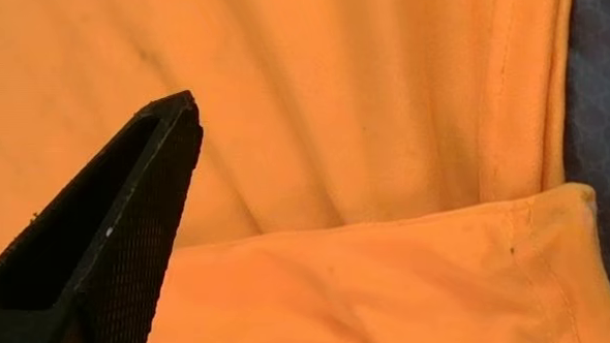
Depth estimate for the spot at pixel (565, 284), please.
16.7 centimeters.
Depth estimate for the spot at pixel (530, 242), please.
16.7 centimeters.
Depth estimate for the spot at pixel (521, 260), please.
17.0 centimeters.
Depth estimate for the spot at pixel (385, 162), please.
20.3 centimeters.
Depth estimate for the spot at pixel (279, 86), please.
22.6 centimeters.
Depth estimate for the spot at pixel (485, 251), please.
17.5 centimeters.
